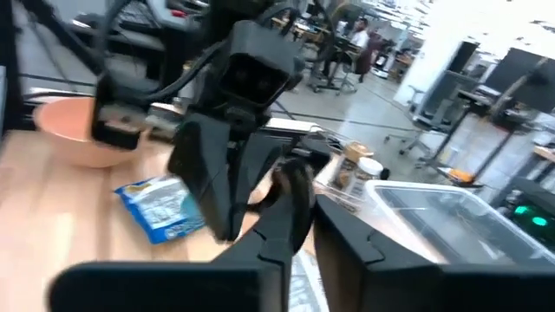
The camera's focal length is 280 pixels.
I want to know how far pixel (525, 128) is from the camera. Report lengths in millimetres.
Roughly 2942 millimetres from the viewpoint.
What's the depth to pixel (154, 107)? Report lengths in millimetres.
The depth is 204 millimetres.
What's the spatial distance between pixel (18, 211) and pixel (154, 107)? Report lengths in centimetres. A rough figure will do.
Just about 29 centimetres.
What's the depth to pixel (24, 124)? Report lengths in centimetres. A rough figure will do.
About 47 centimetres from the camera.
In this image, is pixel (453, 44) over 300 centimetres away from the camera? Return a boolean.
true
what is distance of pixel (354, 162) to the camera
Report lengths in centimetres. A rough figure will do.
About 59 centimetres.
